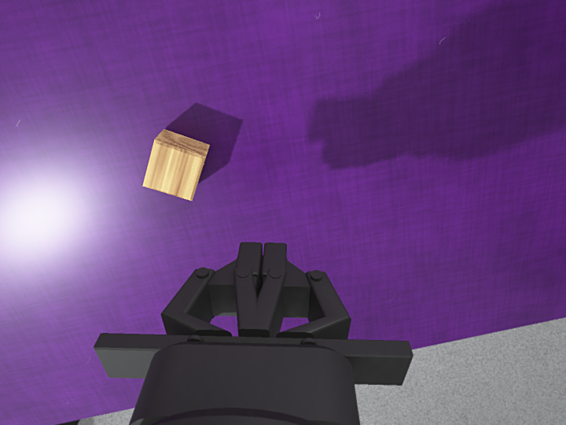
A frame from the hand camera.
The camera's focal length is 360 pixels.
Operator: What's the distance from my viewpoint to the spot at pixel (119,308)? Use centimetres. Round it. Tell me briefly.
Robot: Approximately 23 centimeters.
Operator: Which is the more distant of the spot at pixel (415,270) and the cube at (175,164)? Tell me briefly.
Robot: The spot at pixel (415,270) is more distant.
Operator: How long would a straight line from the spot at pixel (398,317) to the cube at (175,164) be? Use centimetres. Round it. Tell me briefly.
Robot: Approximately 19 centimeters.
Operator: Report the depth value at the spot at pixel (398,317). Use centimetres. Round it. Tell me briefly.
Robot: Roughly 26 centimeters from the viewpoint.
